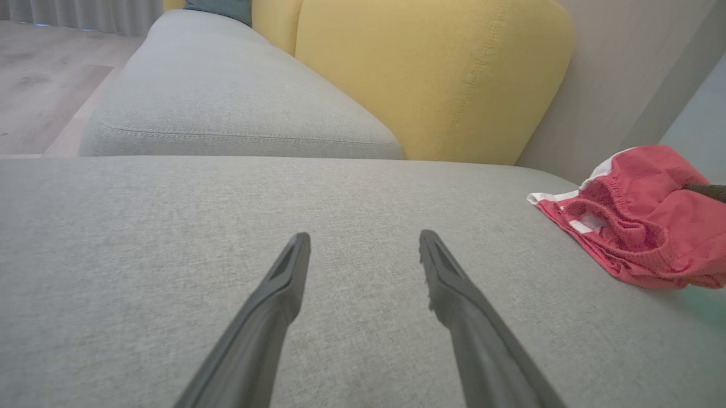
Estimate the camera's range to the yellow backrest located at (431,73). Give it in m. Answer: The camera is 0.59 m from the yellow backrest located at (431,73).
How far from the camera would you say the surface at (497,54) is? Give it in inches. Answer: Roughly 20 in.
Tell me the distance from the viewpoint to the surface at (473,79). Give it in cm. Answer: About 53 cm.
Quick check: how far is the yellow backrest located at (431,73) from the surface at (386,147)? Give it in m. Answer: Just about 0.19 m.
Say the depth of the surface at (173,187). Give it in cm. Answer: 22 cm or so.
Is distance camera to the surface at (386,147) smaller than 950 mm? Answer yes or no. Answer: yes
